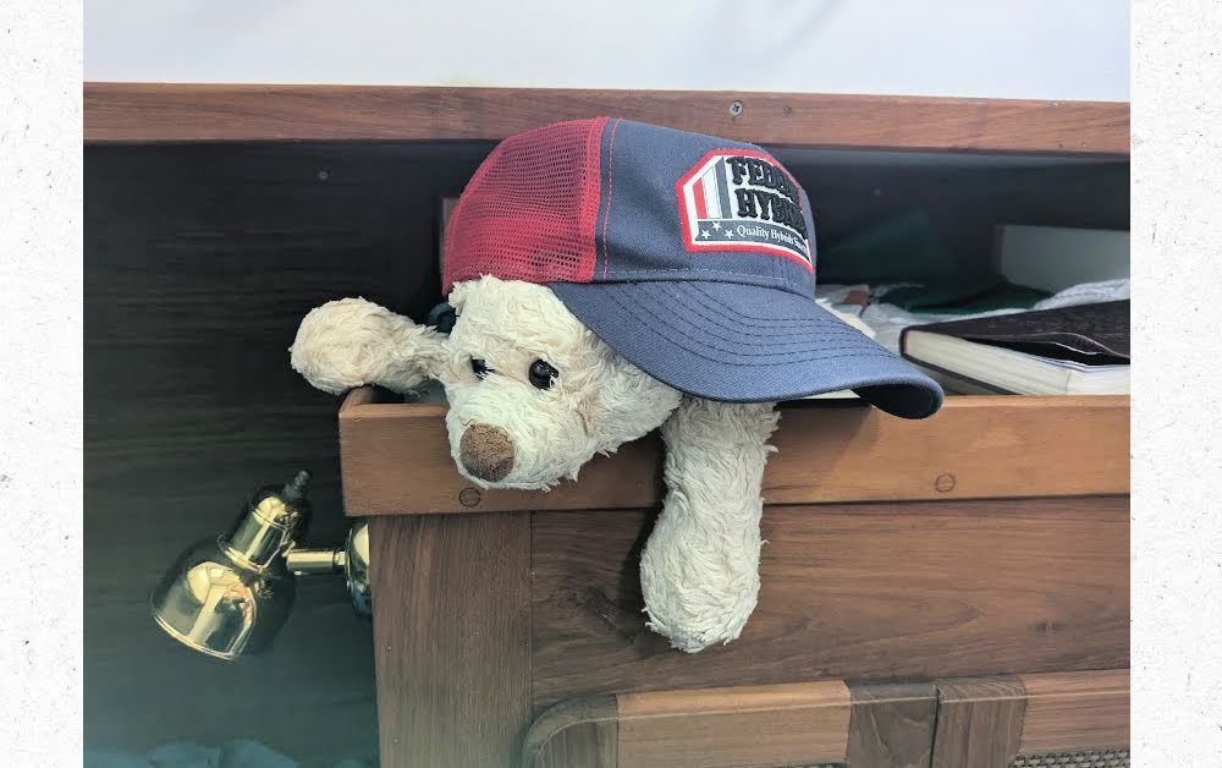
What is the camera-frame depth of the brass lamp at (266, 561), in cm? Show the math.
Edge pixels: (151, 609), (369, 535)
Physical span parallel to the image plane ≈ 17.4 cm
Apparent span = √((369 − 151)² + (609 − 535)²) = 230 px
Focal length ≈ 790 px
Distance from the camera = focal length × physical span ÷ apparent span = 790 × 17.4 ÷ 230 = 59.8 cm
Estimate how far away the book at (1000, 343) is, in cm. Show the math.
Edge pixels: (899, 347), (1130, 347)
Physical span parallel to the image plane ≈ 17.4 cm
Apparent span = 1130 − 899 = 231 px
Distance from the camera = focal length × physical span ÷ apparent span = 790 × 17.4 ÷ 231 = 59.5 cm
